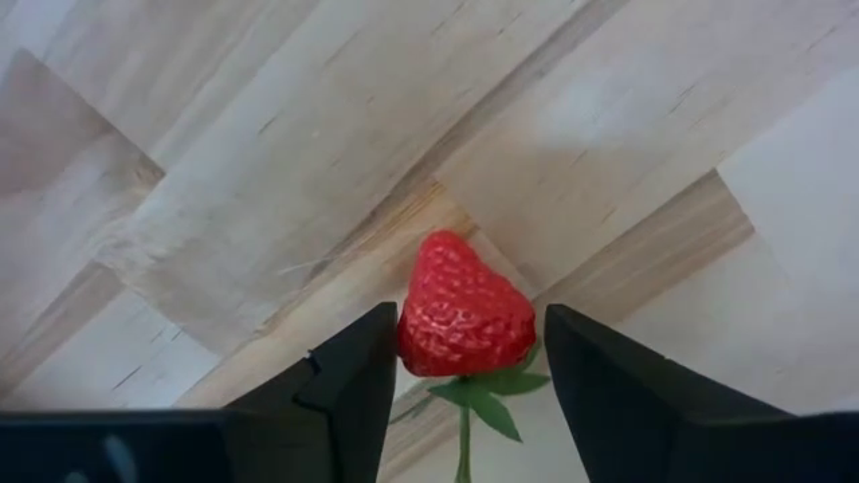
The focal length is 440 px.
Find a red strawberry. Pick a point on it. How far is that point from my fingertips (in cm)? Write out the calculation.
Where the fingertips would meet: pixel (473, 322), depth ≈ 11.0 cm
Red strawberry: pixel (466, 334), depth ≈ 10.1 cm
Forward = object depth − fingertip depth = 10.1 − 11.0 = -0.9 cm
Right of the fingertips ≈ -0.2 cm
Down from the fingertips ≈ 0.1 cm
Distance = √(forward² + right² + down²) = √((-0.9)² + (-0.2)² + 0.1²) = 0.9 cm
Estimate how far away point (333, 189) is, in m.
0.129
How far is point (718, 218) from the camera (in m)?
0.126
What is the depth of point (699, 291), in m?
0.132
